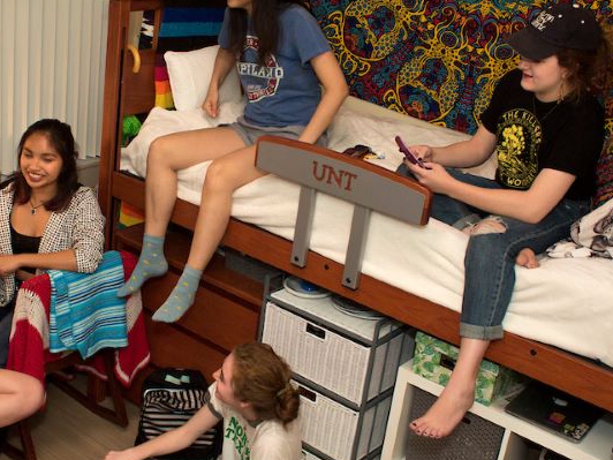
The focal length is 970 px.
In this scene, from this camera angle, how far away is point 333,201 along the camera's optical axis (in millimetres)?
2677

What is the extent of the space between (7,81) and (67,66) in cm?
29

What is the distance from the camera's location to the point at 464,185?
2.48m

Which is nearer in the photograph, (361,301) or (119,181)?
(361,301)

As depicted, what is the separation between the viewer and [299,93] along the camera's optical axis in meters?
3.06

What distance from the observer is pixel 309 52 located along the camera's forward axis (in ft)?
9.71

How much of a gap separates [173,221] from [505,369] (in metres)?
1.15

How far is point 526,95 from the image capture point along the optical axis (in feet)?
8.63

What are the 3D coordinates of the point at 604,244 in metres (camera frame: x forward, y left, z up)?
(2.42, -0.71, -0.04)

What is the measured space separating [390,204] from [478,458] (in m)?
0.70

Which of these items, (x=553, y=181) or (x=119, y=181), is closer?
(x=553, y=181)

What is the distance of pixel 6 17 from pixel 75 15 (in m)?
0.33

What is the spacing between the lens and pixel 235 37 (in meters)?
3.10

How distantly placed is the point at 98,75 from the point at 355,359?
1.91 metres

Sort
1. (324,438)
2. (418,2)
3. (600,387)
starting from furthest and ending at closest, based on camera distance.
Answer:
(418,2)
(324,438)
(600,387)

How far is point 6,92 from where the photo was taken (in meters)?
3.60

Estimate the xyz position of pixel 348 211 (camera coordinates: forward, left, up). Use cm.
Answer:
(265, -11, 5)

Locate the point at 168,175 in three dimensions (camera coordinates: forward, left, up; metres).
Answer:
(2.97, 0.43, 0.17)

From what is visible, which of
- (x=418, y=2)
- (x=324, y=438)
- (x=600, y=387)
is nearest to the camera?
(x=600, y=387)

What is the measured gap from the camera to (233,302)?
2.98m

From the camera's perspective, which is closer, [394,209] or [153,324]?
[394,209]

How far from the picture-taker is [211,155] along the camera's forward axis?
301 cm

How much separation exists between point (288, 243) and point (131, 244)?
0.72 m
